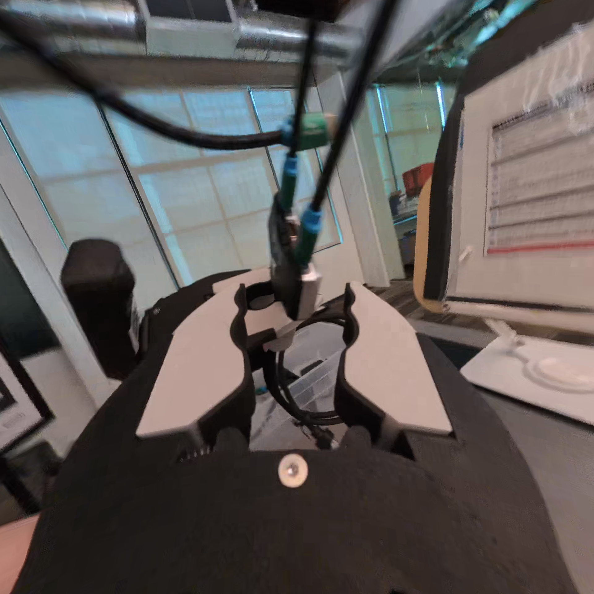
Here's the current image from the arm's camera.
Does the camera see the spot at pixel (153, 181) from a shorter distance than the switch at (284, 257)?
Nope
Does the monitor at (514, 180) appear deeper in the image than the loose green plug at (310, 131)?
Yep
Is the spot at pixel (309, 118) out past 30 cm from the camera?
Nope
